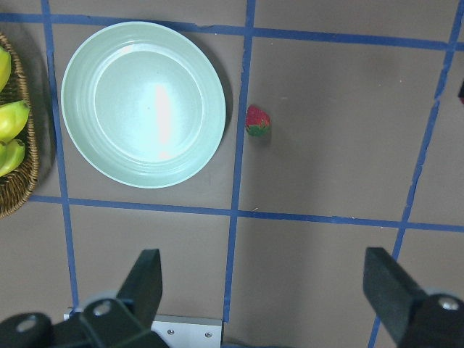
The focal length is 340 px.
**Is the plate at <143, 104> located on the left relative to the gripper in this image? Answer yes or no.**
yes

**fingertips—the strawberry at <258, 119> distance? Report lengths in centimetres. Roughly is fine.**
26

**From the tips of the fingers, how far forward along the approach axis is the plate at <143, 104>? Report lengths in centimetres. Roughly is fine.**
28

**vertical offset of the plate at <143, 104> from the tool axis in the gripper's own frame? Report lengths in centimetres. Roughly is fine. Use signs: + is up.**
7

